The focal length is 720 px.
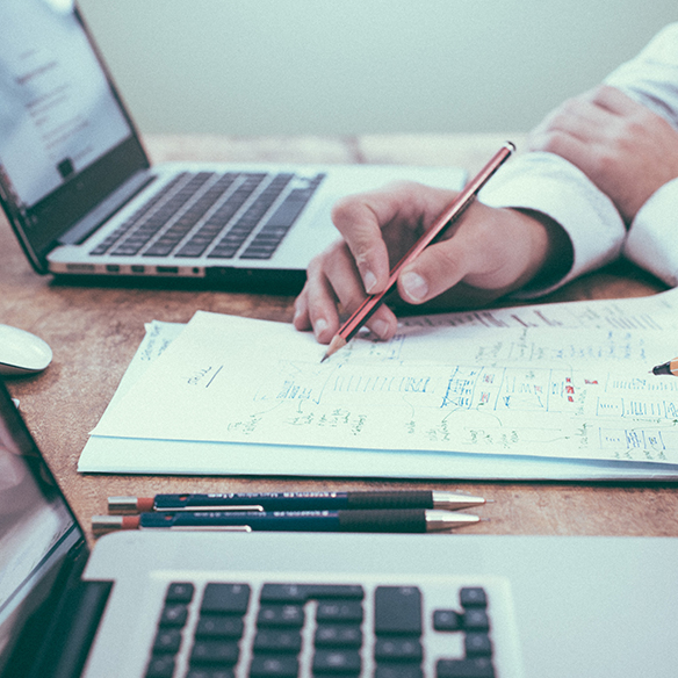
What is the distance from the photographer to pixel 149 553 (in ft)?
1.02

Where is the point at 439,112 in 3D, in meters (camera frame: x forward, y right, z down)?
(1.79, 0.25, -0.56)

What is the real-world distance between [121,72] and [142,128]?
0.14 meters

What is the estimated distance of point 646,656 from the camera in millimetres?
274

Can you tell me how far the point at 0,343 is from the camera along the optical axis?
501 millimetres

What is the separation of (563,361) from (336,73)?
146 cm

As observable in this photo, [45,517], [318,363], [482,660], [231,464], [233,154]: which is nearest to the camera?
[482,660]

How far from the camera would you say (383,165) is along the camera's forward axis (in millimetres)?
897

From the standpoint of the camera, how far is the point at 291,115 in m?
1.82

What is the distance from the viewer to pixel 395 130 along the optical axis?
182cm

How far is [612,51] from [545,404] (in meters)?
1.50

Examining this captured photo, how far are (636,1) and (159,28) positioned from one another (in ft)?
3.60

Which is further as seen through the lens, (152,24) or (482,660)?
(152,24)

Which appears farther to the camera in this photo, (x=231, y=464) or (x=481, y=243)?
(x=481, y=243)

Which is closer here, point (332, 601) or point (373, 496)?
point (332, 601)

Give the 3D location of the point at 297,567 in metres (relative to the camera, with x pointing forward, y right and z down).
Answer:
(0.30, -0.02, 0.10)

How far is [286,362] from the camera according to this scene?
1.61ft

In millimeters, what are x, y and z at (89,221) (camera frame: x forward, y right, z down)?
(694, -241, -114)

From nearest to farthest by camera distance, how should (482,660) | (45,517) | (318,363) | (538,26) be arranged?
(482,660) < (45,517) < (318,363) < (538,26)

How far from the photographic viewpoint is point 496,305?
1.93 feet

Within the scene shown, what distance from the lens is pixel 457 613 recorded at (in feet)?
0.90

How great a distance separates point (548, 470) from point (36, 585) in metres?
0.26

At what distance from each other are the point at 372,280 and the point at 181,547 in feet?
0.87
